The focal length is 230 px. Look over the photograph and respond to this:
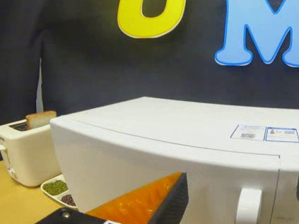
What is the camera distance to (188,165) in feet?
0.702

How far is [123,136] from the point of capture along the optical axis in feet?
0.889

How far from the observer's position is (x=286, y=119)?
1.041 ft

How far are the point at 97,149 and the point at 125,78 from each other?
22.70 inches

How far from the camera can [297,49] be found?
51.3cm

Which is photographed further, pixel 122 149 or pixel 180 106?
pixel 180 106

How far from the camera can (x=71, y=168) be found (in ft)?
1.062

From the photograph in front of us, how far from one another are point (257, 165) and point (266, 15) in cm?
56.6

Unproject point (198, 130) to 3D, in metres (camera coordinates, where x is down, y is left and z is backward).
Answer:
(0.027, -0.061, -0.292)

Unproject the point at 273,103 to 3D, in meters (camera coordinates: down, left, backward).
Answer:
(-0.023, -0.343, -0.582)

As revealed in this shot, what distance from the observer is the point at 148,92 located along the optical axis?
2.577 ft

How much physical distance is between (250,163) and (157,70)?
611mm

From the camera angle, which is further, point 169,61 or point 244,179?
point 169,61

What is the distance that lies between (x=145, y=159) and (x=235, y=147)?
95 mm

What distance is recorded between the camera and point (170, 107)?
1.456ft

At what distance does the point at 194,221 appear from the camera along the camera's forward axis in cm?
23.5

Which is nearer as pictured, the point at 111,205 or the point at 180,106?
the point at 111,205

